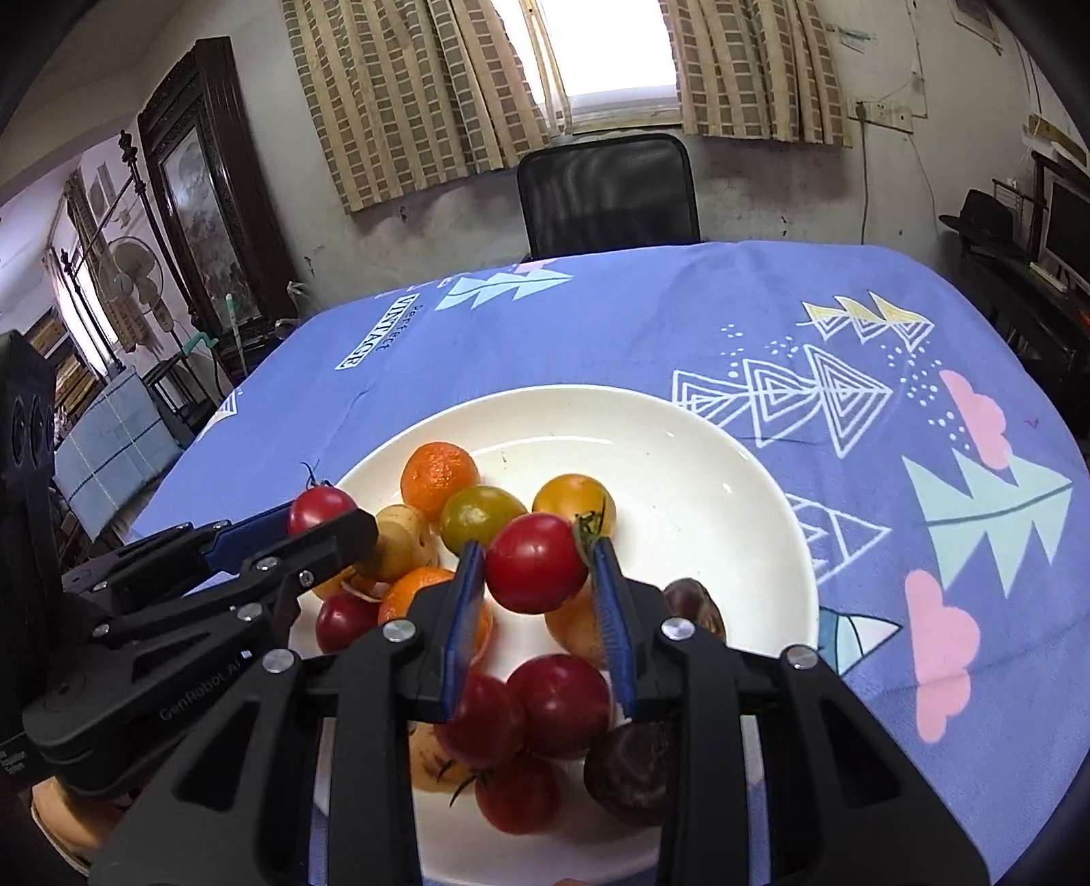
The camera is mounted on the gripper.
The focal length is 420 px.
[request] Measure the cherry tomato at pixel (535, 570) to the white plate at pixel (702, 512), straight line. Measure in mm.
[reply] roughly 115 mm
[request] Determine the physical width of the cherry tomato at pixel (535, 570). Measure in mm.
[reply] roughly 26 mm
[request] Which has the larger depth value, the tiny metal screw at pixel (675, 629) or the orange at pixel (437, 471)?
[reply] the orange
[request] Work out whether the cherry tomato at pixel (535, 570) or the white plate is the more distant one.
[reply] the white plate
